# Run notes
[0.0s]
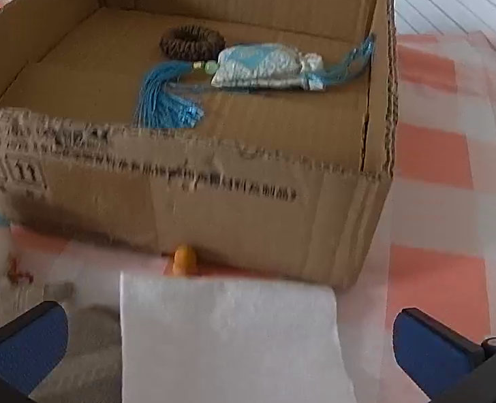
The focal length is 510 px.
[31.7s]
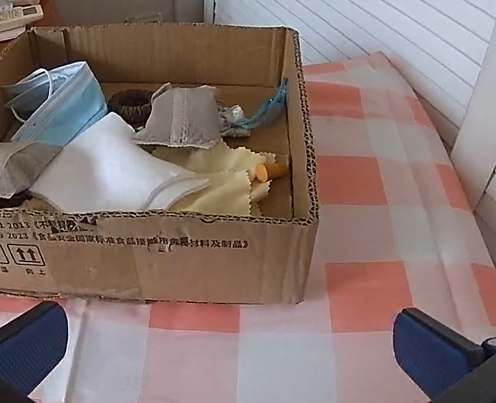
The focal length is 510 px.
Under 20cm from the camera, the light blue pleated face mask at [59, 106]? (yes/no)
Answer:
no
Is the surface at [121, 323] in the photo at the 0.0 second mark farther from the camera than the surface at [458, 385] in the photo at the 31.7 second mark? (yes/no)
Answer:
yes
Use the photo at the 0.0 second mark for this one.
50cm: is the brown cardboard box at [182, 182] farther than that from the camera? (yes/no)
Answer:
no
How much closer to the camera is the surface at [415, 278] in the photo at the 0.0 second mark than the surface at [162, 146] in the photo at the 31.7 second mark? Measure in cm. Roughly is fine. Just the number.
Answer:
13
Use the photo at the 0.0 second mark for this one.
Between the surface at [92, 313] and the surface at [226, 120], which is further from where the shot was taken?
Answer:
surface at [226, 120]
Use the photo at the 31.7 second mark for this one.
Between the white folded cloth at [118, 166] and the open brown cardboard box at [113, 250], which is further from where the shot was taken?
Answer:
white folded cloth
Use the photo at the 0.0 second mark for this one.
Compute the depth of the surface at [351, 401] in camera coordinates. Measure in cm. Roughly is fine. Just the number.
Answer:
20
